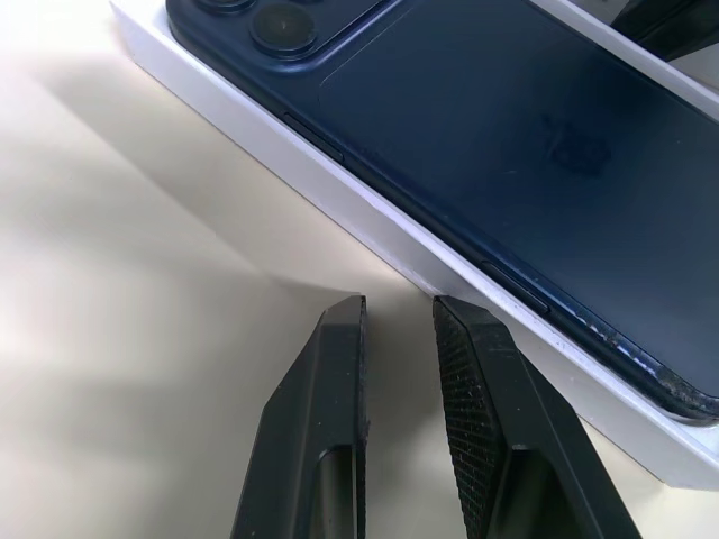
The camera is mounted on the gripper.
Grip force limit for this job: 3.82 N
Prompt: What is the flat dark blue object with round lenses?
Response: It is a smartphone, lying with its back facing up.

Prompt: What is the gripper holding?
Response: The gripper isn't holding anything; its jaws are open and empty.

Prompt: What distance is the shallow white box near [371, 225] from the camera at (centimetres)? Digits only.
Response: 9.6

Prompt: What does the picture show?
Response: A black gripper's open jaws are next to a shallow white box holding a dark blue smartphone on a pale surface.

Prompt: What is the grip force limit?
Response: The grip force limit is 3.82 N.

